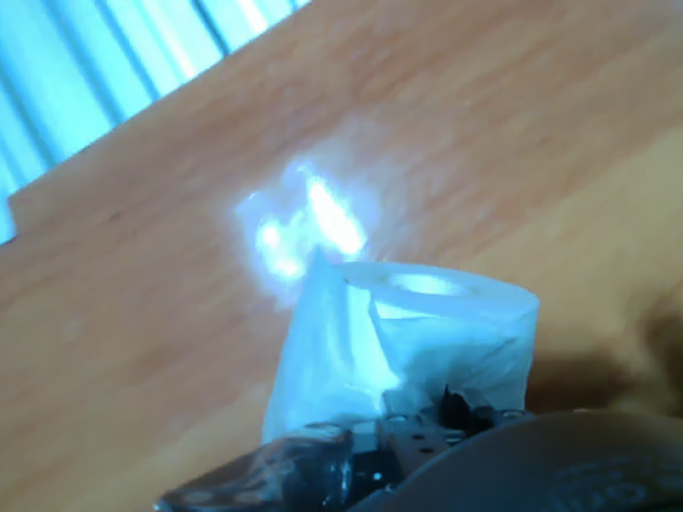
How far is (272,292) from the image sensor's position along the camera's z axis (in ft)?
1.147

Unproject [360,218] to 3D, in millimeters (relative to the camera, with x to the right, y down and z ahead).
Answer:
(10, -20, 350)

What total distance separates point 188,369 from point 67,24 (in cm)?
20.6

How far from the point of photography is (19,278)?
35.7 centimetres

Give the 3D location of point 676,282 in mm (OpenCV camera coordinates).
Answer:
(173, 14, 340)

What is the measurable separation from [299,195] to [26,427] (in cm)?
19.7

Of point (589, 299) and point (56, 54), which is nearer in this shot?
point (589, 299)

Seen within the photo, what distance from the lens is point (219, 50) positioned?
35.9 centimetres

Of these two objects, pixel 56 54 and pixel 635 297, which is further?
pixel 56 54

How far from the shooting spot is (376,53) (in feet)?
1.165

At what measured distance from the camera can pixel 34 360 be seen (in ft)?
1.159

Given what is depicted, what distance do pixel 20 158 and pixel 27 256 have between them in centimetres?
5.6

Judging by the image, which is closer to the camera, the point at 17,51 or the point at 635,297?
the point at 635,297

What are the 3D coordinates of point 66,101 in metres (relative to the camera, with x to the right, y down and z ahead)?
(-0.156, -0.087, 0.361)

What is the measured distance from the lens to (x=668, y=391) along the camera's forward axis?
1.102 ft

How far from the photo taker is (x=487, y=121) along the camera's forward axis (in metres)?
0.350

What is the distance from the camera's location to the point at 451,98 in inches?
13.83

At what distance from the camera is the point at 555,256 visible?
0.344m

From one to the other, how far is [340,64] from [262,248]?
0.110 meters

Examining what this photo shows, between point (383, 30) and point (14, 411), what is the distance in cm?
29.2

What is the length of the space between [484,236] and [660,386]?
0.117m
